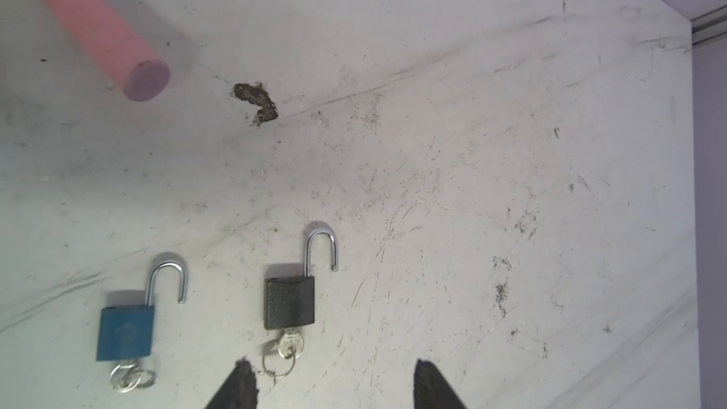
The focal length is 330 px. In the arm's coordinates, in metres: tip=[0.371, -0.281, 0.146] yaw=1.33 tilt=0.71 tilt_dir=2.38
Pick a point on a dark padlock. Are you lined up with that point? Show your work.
Dark padlock: pixel (290, 291)
Where the gripper would land if lowered vertically: (256, 307)
Gap right in the picture ~ 0.018 m
Gap up in the picture ~ 0.010 m
Picture right, in the arm's axes = (cos(yaw), sin(yaw)) = (cos(1.33), sin(1.33)) = (0.238, 0.971)
Picture up, in the arm's axes = (-sin(yaw), cos(yaw)) = (-0.971, 0.238)
Move = gap right * picture right + gap up * picture up = 0.018 * (0.238, 0.971) + 0.010 * (-0.971, 0.238) = (-0.005, 0.020) m
Target = tip + move = (0.371, -0.281) + (-0.005, 0.020) = (0.366, -0.261) m
Length of the move = sqrt((-0.005)**2 + 0.020**2) = 0.021 m
Lined up (within 0.02 m)? 0.021 >= 0.02, so no
